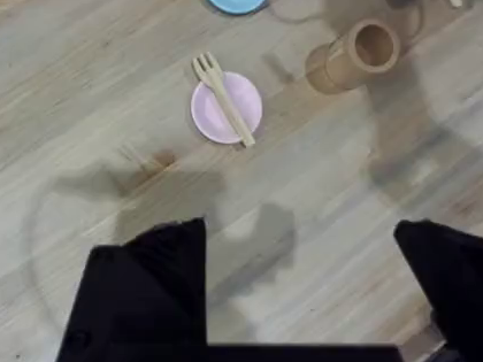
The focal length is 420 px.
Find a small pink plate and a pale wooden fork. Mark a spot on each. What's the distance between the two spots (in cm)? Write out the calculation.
Small pink plate: at (207, 115), depth: about 45.9 cm
Pale wooden fork: at (205, 63), depth: about 45.2 cm
Offset across the image: about 5.4 cm
Depth offset = 45.9 - 45.2 = 0.7 cm
Total distance = sqrt(offset across the image^2 + depth offset^2) = sqrt(5.4^2 + 0.7^2) = 5.4 cm
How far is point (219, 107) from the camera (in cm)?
46.4
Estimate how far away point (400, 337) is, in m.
0.492
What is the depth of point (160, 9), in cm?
46.1
